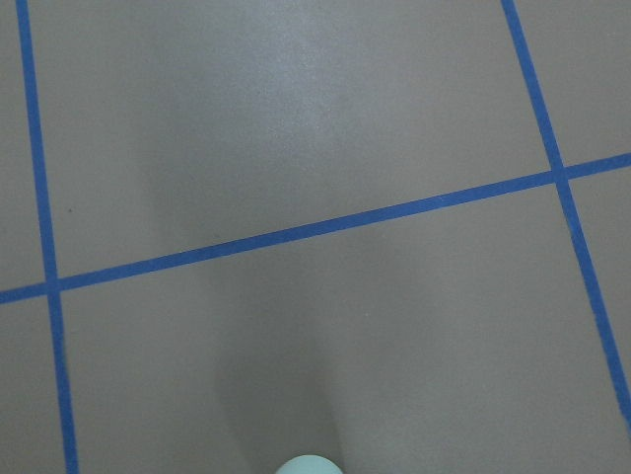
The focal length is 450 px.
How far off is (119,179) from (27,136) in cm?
8.7

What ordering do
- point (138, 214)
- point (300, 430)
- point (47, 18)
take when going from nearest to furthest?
point (300, 430)
point (138, 214)
point (47, 18)

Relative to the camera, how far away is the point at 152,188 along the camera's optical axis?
359mm

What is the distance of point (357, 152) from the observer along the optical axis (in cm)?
35.8

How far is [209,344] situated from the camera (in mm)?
341

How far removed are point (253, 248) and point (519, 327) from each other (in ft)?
0.678

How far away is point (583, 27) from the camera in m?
0.367

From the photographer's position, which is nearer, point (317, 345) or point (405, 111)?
point (317, 345)

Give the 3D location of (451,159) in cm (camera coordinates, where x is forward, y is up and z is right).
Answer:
(35.5, 5.9, 10.6)

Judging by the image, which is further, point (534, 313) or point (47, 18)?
point (47, 18)

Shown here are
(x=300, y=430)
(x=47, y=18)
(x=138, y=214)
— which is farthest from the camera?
(x=47, y=18)

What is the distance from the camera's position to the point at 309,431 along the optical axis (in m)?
0.330

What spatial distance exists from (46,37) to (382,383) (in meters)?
0.392

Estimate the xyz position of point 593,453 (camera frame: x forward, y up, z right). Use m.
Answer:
(0.322, -0.156, 0.198)

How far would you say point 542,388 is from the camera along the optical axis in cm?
33.0

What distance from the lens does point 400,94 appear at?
36.4 cm

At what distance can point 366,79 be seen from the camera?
36.7cm

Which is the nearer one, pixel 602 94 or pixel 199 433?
pixel 199 433

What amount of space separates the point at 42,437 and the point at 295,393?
0.620ft

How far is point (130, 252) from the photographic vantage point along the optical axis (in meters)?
0.352

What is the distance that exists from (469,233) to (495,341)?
82mm

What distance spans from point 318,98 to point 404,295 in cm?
17.0

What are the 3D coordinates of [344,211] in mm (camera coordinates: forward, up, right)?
(352, 18, 22)
